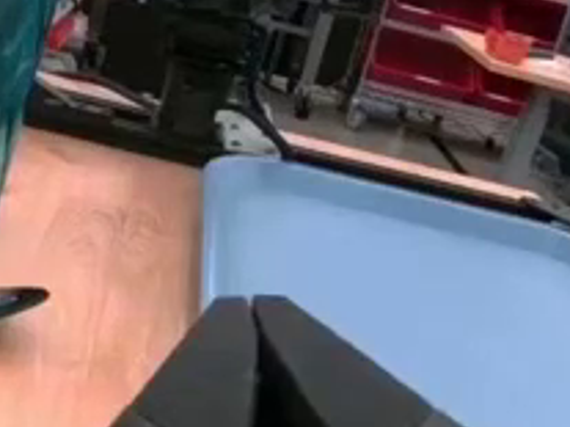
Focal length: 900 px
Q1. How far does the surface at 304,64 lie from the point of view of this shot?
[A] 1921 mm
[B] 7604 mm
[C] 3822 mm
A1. [C]

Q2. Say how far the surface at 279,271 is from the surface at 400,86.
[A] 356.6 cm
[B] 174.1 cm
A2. [A]

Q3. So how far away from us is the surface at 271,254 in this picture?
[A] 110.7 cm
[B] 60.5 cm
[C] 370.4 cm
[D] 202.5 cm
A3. [B]

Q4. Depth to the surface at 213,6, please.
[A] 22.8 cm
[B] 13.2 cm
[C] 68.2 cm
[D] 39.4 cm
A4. [C]

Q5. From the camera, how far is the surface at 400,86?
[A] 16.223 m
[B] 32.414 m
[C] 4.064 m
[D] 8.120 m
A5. [C]

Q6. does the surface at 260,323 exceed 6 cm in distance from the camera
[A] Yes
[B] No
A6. [A]

